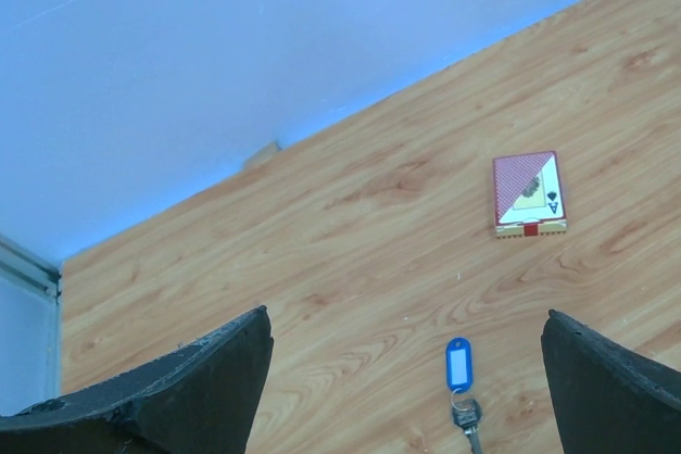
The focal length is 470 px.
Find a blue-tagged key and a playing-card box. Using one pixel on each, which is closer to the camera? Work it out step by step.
Blue-tagged key: at (458, 347), depth ≈ 40.8 cm
Playing-card box: at (526, 174), depth ≈ 47.2 cm
Depths: 40.8 < 47.2
Closer to the camera: blue-tagged key
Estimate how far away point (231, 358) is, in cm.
11.5
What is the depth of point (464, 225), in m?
0.48
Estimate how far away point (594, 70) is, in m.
0.56
